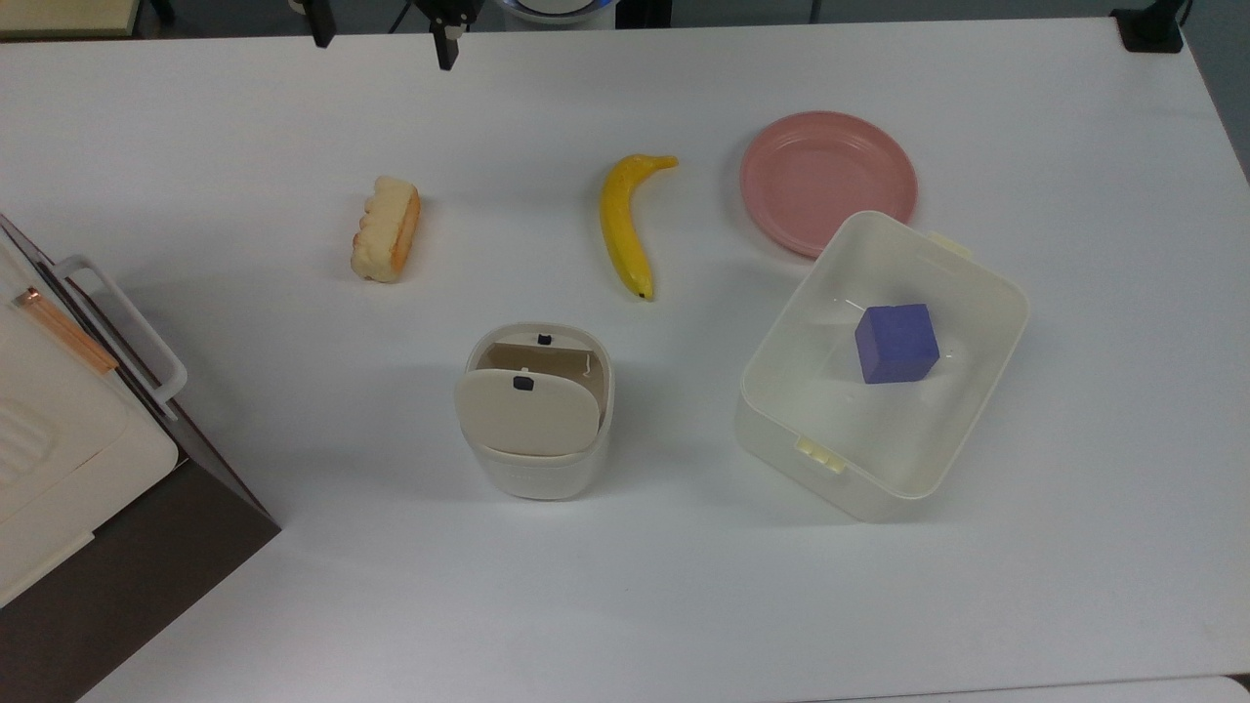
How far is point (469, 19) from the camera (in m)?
0.57
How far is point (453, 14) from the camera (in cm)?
57.3
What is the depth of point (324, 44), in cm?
62.0
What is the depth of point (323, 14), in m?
0.61
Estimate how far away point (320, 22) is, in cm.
60.8
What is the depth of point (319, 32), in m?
0.61
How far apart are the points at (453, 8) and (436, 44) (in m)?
0.04
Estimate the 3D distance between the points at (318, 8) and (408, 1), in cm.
8.3
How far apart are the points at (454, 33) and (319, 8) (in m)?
0.10
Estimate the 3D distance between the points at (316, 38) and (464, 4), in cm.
12.7
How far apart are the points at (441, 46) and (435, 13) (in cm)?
2.7
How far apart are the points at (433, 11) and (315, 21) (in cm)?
9.6
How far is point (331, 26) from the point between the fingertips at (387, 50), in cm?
4.4
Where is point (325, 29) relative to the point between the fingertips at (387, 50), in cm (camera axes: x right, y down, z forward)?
-4.2, -1.3, -0.5
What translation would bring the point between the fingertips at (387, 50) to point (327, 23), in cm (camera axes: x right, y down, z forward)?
-4.1, -1.7, -0.4
